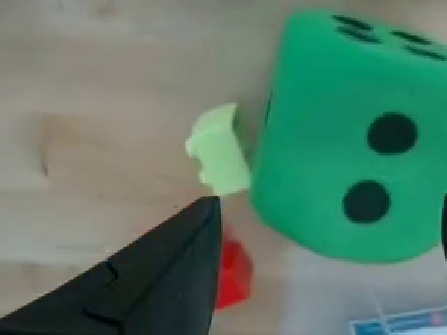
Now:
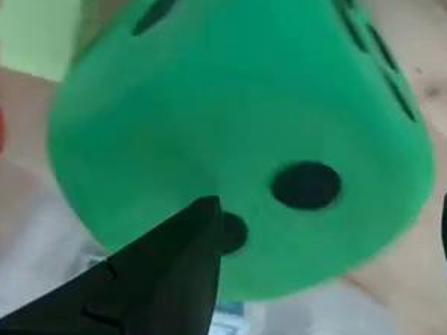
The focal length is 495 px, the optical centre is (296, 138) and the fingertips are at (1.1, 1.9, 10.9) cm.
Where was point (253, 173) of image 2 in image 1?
[356, 145]
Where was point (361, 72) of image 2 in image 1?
[377, 52]
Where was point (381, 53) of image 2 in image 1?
[406, 39]
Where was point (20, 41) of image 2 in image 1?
[218, 175]
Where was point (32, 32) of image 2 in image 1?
[221, 165]
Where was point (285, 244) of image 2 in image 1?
[414, 183]
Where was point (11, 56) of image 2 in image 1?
[220, 188]
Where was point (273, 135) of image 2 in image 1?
[348, 115]
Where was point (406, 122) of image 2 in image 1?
[436, 62]
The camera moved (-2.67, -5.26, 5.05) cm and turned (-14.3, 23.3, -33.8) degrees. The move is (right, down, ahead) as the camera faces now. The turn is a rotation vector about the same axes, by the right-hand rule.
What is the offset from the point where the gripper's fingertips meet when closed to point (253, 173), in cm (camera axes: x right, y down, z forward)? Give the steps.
Match in image 1: (356, 145)
Lens distortion: small
With the camera's turn undone = (356, 145) rotated by (14.3, -23.3, 33.8) degrees = (183, -3)
Parallax in y = -3 - 173 = -176 px
Pixels from centre = -3 - 138 = -141 px
Depth = (focal length * move down - pixels from centre * move ahead) / parallax = (495 * (-5.26) - (-141) * 5.05) / (-176) = (-2603.7 - (-712.05)) / (-176) = -1891.65 / (-176) = 10.7 cm
Right of the camera = (x - centre x) * depth / focal length = (253 - 296) * 10.7 / 495 = -0.9 cm
Down from the camera = (y - centre y) * depth / focal length = (173 - 138) * 10.7 / 495 = 0.8 cm
From the fingertips = (right, down, depth) - fingertips = (-0.9, 0.8, 10.7) - (1.1, 1.9, 10.9) = (-2.0, -1.1, -0.2) cm
Would the fingertips close on that exact spot? maybe
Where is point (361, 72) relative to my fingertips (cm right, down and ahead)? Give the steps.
Match in image 1: (377, 52)
Lens distortion: small
With the camera's turn undone = (377, 52) rotated by (14.3, -23.3, 33.8) degrees = (257, -72)
Parallax in y = -72 - 72 = -144 px
Pixels from centre = -72 - 138 = -210 px
Depth = (focal length * move down - pixels from centre * move ahead) / parallax = (495 * (-5.26) - (-210) * 5.05) / (-144) = (-2603.7 - (-1060.5)) / (-144) = -1543.2 / (-144) = 10.7 cm
Right of the camera = (x - centre x) * depth / focal length = (361 - 296) * 10.7 / 495 = 1.4 cm
Down from the camera = (y - centre y) * depth / focal length = (72 - 138) * 10.7 / 495 = -1.4 cm
From the fingertips = (right, down, depth) - fingertips = (1.4, -1.4, 10.7) - (1.1, 1.9, 10.9) = (0.3, -3.3, -0.2) cm
Would the fingertips close on that exact spot? no
